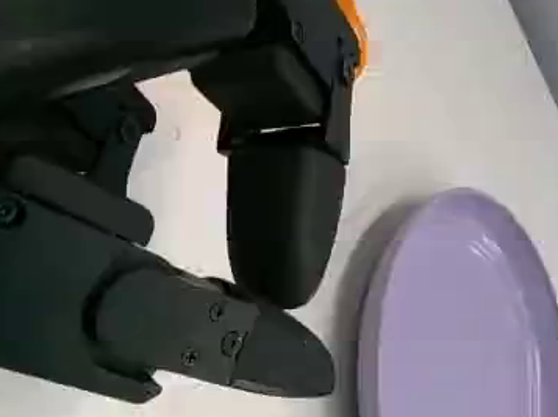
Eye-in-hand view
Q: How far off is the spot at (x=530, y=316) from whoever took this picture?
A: about 38.3cm
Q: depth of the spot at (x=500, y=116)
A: about 41.4cm
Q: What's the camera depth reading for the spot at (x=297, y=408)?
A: about 24.7cm
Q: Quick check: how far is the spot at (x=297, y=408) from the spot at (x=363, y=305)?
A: about 5.9cm
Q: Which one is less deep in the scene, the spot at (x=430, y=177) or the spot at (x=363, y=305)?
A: the spot at (x=363, y=305)
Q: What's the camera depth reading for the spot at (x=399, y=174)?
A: about 32.0cm
